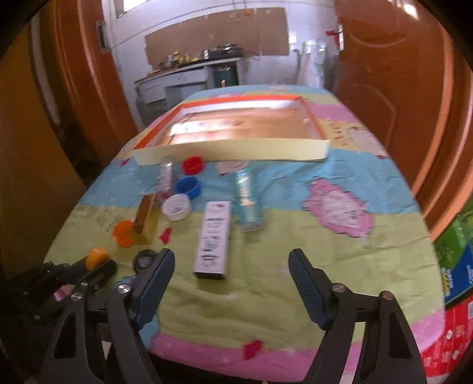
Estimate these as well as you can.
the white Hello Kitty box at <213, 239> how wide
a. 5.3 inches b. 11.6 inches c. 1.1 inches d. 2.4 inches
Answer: c
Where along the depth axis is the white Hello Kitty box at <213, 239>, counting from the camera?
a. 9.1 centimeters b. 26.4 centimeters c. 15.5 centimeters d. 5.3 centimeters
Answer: c
